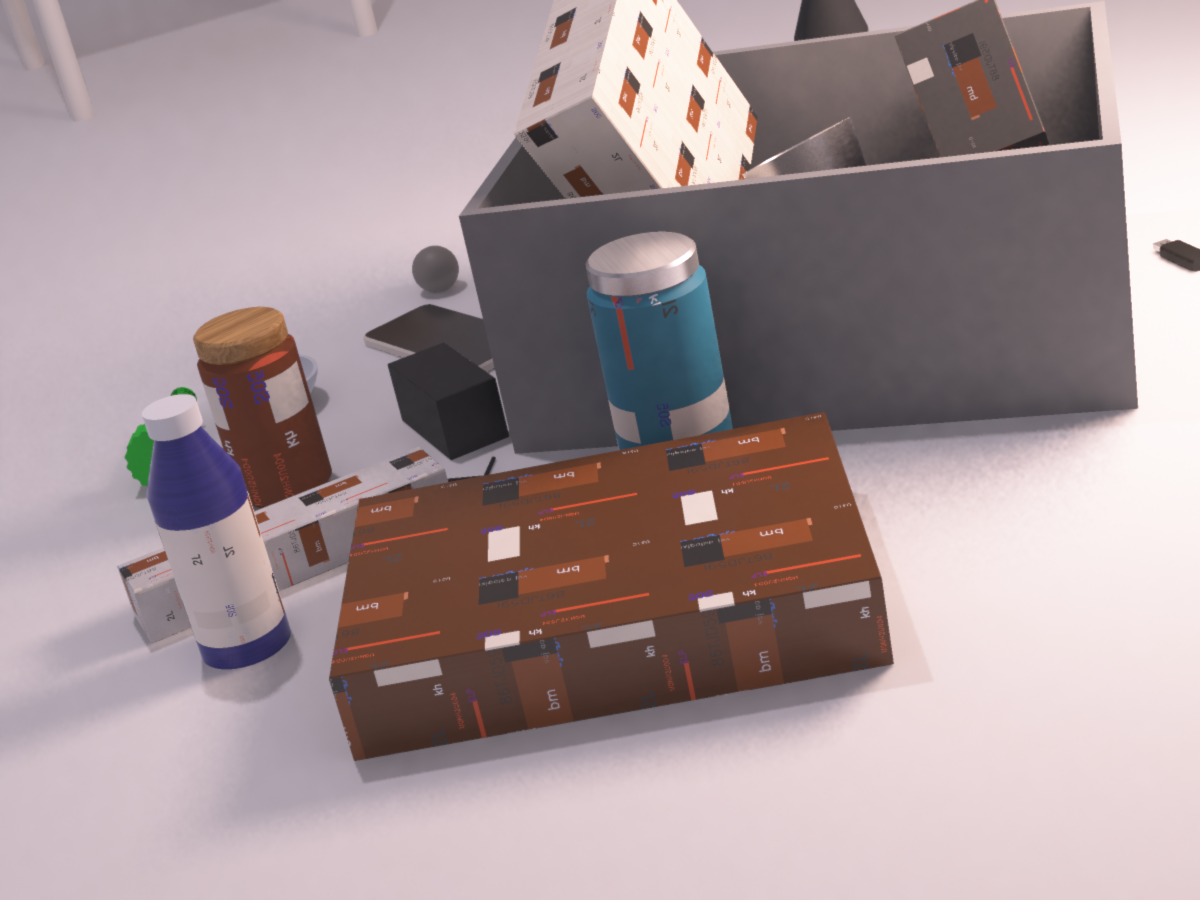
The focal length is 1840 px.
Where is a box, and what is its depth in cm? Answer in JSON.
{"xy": [604, 588], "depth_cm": 94.8}
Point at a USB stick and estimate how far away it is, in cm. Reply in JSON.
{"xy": [1179, 253], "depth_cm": 128.6}
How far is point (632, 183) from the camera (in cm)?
117.7
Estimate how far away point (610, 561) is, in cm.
97.1
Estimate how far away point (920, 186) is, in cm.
108.1
